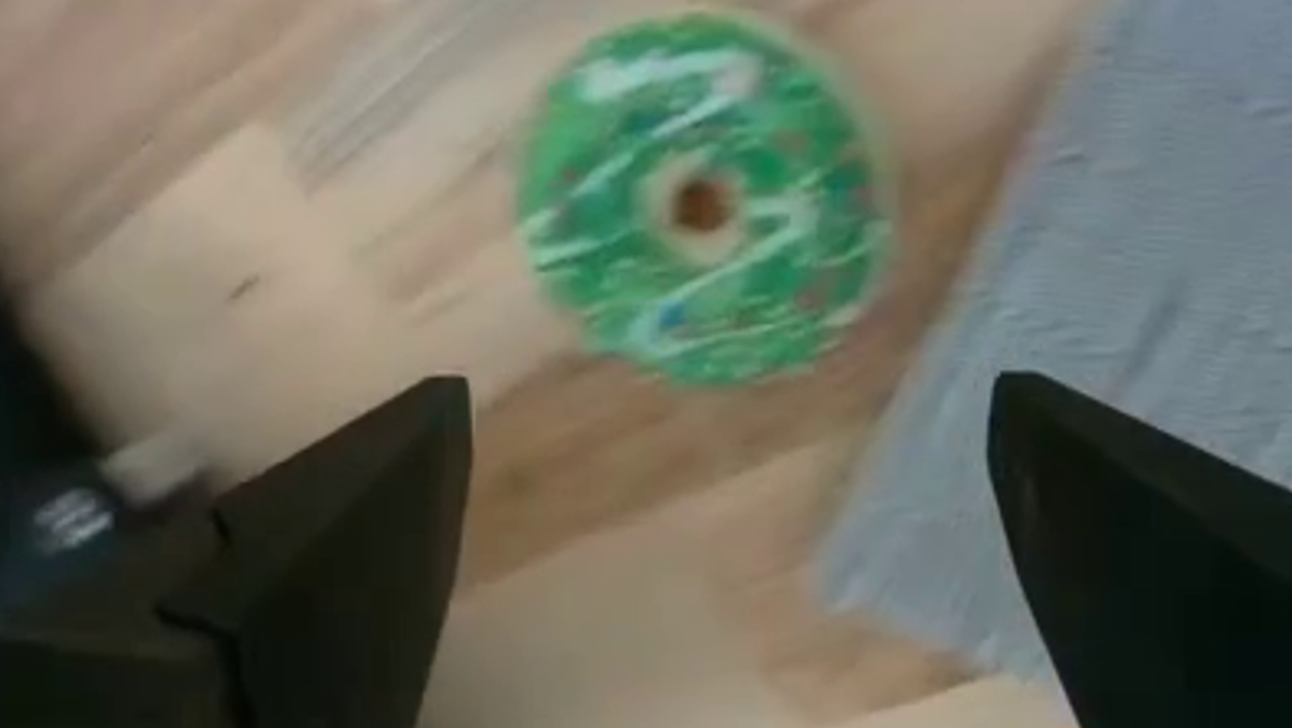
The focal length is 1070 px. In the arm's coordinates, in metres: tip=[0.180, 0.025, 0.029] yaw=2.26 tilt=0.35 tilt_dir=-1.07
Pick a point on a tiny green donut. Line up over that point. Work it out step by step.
Tiny green donut: pixel (703, 185)
Where the gripper would land: (804, 322)
Error right in the image ≈ -0.013 m
Error up in the image ≈ 0.017 m
Image right, in the arm's axes = (cos(yaw), sin(yaw)) = (cos(2.26), sin(2.26)) = (-0.636, 0.772)
Image up, in the arm's axes = (-sin(yaw), cos(yaw)) = (-0.772, -0.636)
Move = error right × image right + error up × image up = -0.013 × (-0.636, 0.772) + 0.017 × (-0.772, -0.636) = (-0.005, -0.021) m
New position = tip + move = (0.180, 0.025) + (-0.005, -0.021) = (0.175, 0.004) m
Length of the move = √((-0.005)² + (-0.021)²) = 0.022 m
Already lined up (within 0.02 m)? 0.022 ≥ 0.02, so no
